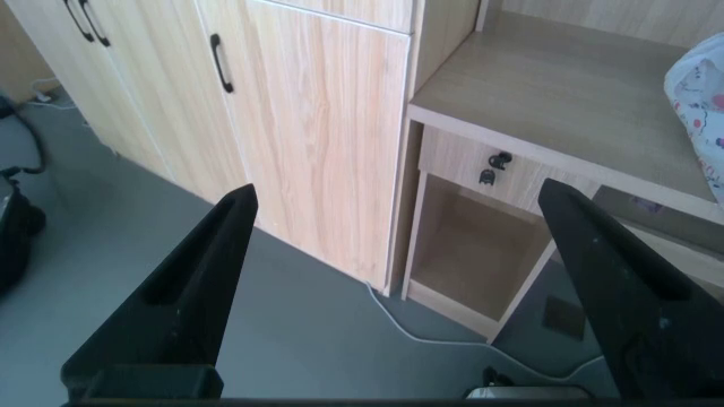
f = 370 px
What depth does the camera see the wooden cabinet at (328, 124) at? -> About 0.716m from the camera.
The spot at pixel (332, 336) or the spot at pixel (663, 28), which one's closer? -> The spot at pixel (663, 28) is closer to the camera.
What's the distance from my viewpoint to the spot at pixel (282, 260)? -> Maybe 1.215m.
Based on this photo, what's the distance between the wooden cabinet at (328, 124) and the spot at pixel (332, 336)? -> I'd say 0.626m.
